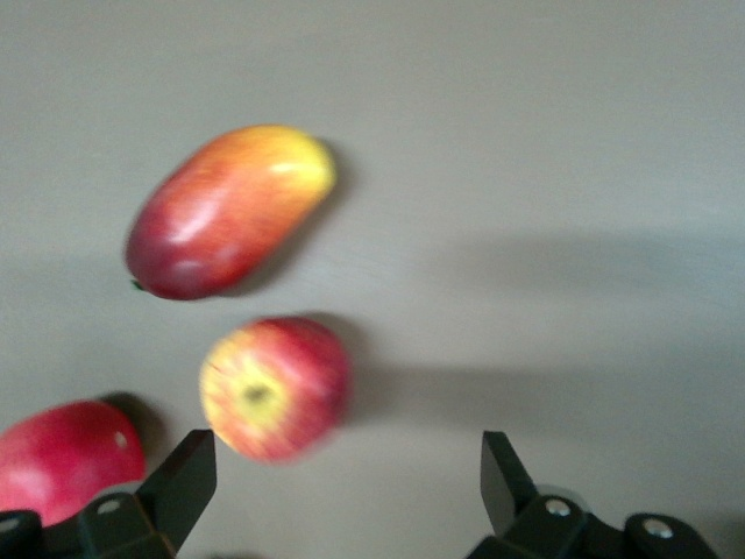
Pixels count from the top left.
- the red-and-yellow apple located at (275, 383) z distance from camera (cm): 20.7
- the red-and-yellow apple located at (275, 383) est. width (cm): 7.1
